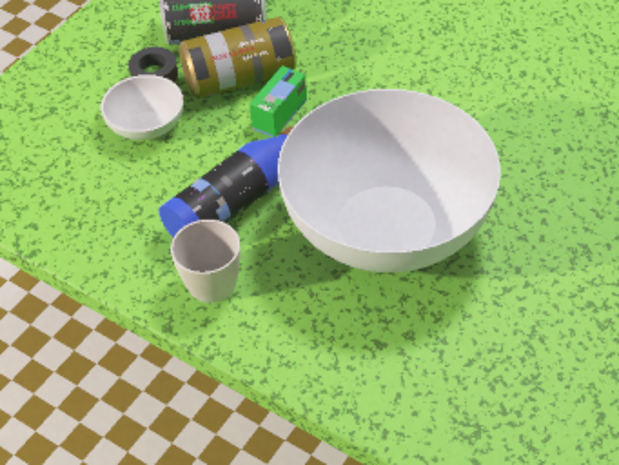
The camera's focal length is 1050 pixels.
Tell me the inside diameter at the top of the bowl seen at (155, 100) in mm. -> approx. 84 mm
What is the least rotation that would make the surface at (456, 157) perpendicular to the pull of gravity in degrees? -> approx. 56°
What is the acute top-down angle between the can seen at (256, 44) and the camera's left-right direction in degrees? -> approx. 20°
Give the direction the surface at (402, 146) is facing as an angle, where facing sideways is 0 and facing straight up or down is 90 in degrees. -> approx. 42°
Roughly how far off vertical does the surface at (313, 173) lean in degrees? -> approx. 39°
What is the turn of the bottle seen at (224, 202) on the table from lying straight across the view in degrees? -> approx. 45°
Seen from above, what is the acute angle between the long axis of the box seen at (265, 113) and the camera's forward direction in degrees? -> approx. 33°
